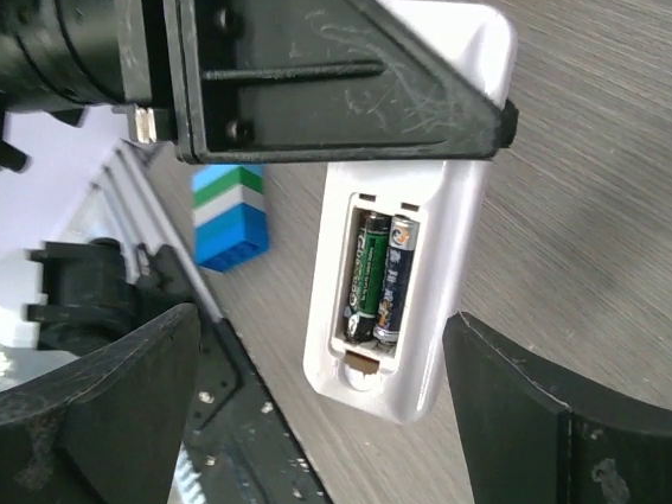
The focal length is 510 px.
Question: At what distance from the camera does the white remote control near x=442, y=214 appear? No need to be exact. Answer in a sentence.
Answer: In this image, the depth of the white remote control near x=442, y=214 is roughly 0.15 m.

Question: I'm trying to figure out if pixel x=170, y=120 or pixel x=245, y=408 is closer to the camera. Which? Answer in a sentence.
Answer: Checking pixel x=170, y=120 against pixel x=245, y=408, the one with less depth is pixel x=170, y=120.

Question: Of the two, pixel x=383, y=318 and pixel x=300, y=298, which is closest to the camera? Answer in a sentence.
Answer: Of pixel x=383, y=318 and pixel x=300, y=298, the lower depth value goes to pixel x=383, y=318.

Question: Camera distance of pixel x=70, y=270? No need to be exact. Answer in a sentence.
Answer: The z-distance from the camera to pixel x=70, y=270 is 0.39 m.

Question: The white remote control near x=442, y=214 is how far from pixel x=170, y=120? No need to be exact. Answer in a sentence.
Answer: Measured in 3D, the distance from pixel x=170, y=120 to the white remote control near x=442, y=214 is 0.08 m.

Question: Relative to the camera, is pixel x=81, y=6 nearer than pixel x=64, y=382? (yes/no)
Answer: No.

